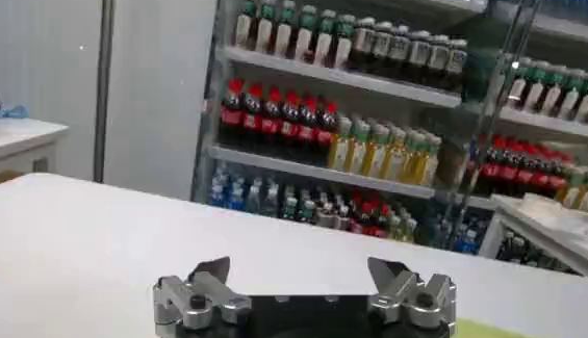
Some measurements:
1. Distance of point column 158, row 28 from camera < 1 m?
No
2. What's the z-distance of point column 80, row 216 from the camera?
0.46 m
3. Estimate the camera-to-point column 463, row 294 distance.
0.49 m
